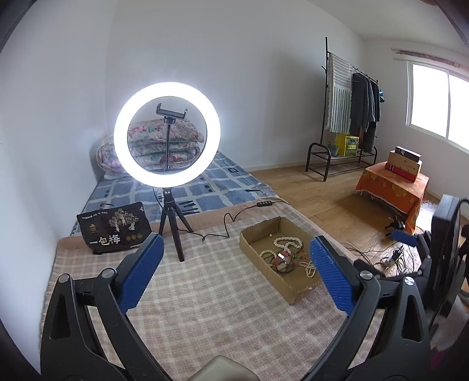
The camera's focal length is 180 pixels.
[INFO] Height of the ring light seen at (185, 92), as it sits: 452 mm
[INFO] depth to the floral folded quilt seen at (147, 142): 1023 mm
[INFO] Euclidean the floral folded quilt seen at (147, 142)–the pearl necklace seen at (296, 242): 1004 mm
